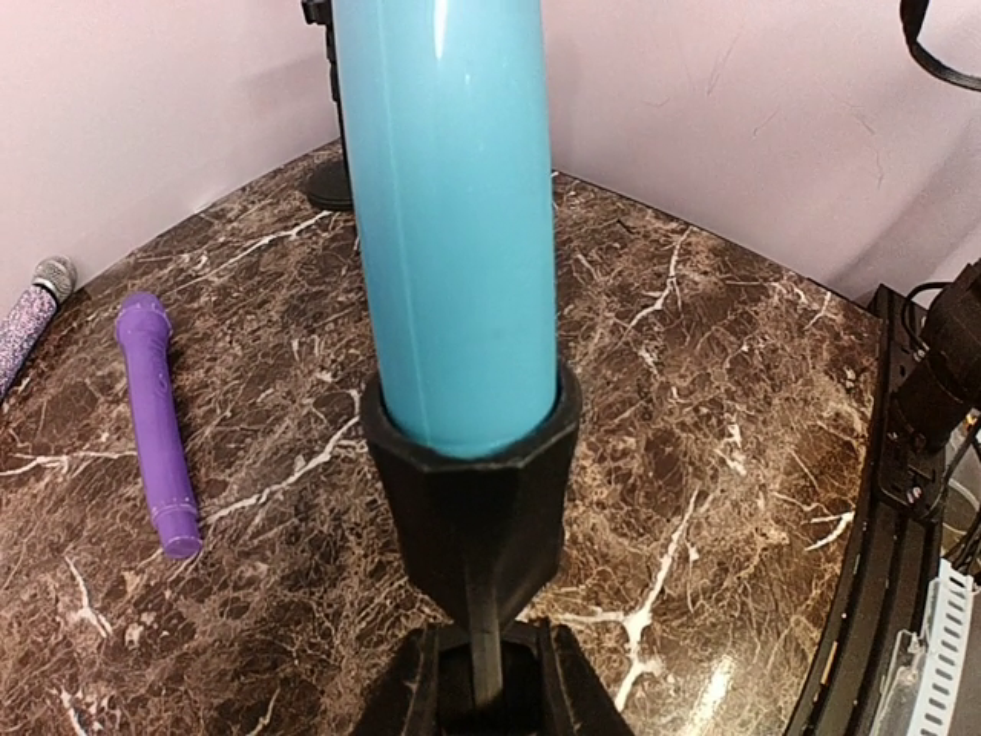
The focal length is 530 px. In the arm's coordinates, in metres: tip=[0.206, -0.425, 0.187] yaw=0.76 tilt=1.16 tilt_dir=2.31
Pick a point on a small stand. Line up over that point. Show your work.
Small stand: pixel (479, 522)
Going straight down, the gripper lands at: (490, 649)
Offset right in the image ≈ -0.002 m
Offset up in the image ≈ 0.015 m
Image right, in the arm's axes = (cos(yaw), sin(yaw)) = (cos(0.76), sin(0.76)) = (0.725, 0.689)
Image up, in the arm's axes = (-sin(yaw), cos(yaw)) = (-0.689, 0.725)
Move = offset right × image right + offset up × image up = -0.002 × (0.725, 0.689) + 0.015 × (-0.689, 0.725) = (-0.012, 0.009) m
Target = tip + move = (0.206, -0.425) + (-0.012, 0.009) = (0.194, -0.416) m
Length of the move = √((-0.012)² + 0.009²) = 0.015 m
Lined up already (within 0.02 m)? 0.015 < 0.02, so yes
